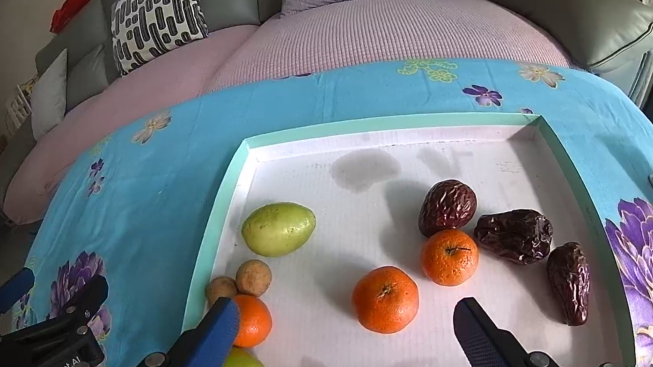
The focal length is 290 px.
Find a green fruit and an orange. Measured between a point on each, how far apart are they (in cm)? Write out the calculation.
Green fruit: pixel (276, 228), depth ≈ 18.5 cm
Orange: pixel (386, 298), depth ≈ 14.9 cm
Gap in the image plane ≈ 7.6 cm
Depth gap = 18.5 - 14.9 = 3.6 cm
Straight-line distance = sqrt(gap in the image plane^2 + depth gap^2) = sqrt(7.6^2 + 3.6^2) = 8.4 cm
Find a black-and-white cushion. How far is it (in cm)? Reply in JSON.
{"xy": [157, 17], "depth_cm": 58.6}
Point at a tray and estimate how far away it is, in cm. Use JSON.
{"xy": [365, 176], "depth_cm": 24.1}
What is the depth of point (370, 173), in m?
0.242
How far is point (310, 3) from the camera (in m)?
0.579
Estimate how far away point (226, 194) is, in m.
0.231
